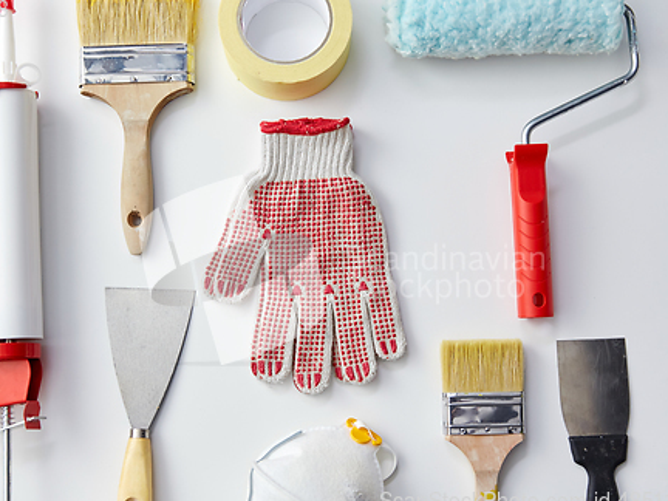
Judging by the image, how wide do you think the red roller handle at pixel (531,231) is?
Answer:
roughly 3.0 centimeters
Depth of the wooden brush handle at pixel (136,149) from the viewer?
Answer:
roughly 84.2 centimeters
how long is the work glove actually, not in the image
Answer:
roughly 22.8 centimeters
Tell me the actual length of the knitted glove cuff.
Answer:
roughly 7.6 centimeters
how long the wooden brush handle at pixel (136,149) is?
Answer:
roughly 14.8 centimeters
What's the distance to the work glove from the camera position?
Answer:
roughly 84.2 centimeters
